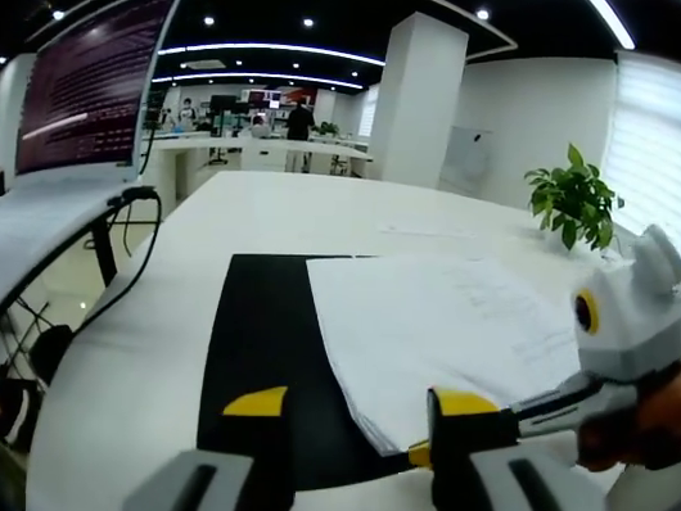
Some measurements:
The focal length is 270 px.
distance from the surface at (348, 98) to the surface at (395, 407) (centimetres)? approx. 746 centimetres
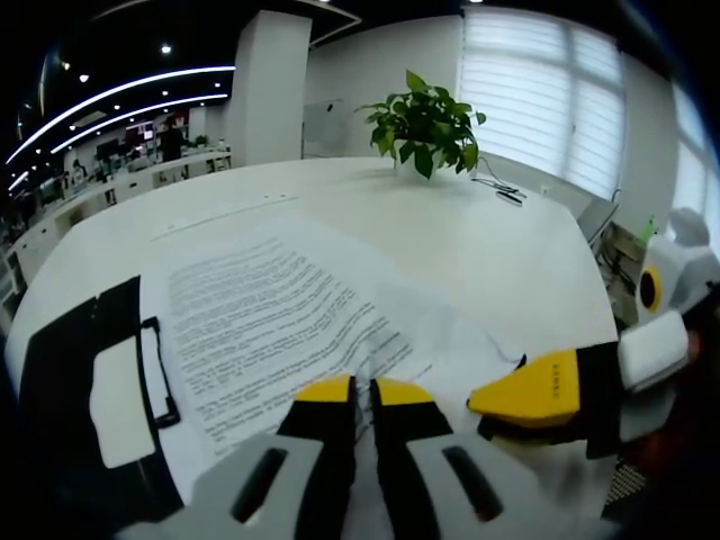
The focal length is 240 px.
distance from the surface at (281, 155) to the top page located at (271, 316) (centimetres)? approx. 286 centimetres
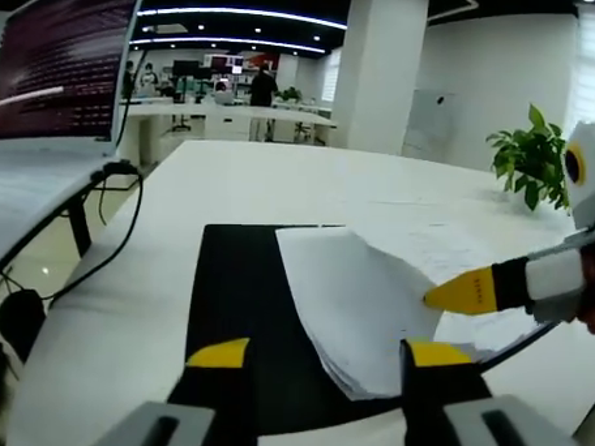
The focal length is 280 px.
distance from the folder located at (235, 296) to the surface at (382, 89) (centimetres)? approx. 295 centimetres
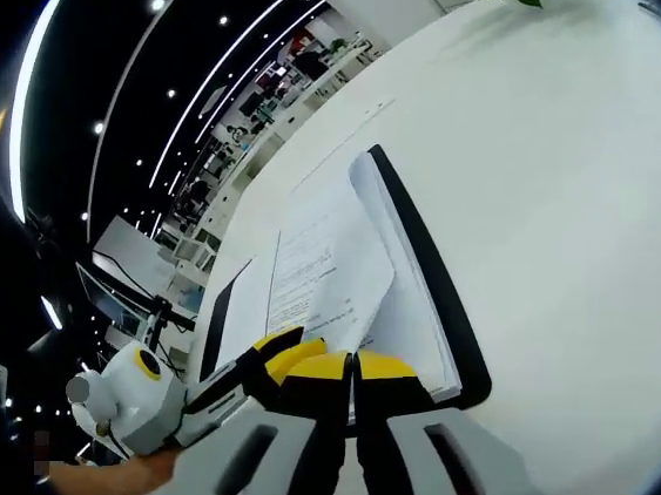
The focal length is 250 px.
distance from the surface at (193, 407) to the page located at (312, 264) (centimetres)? approx. 19 centimetres
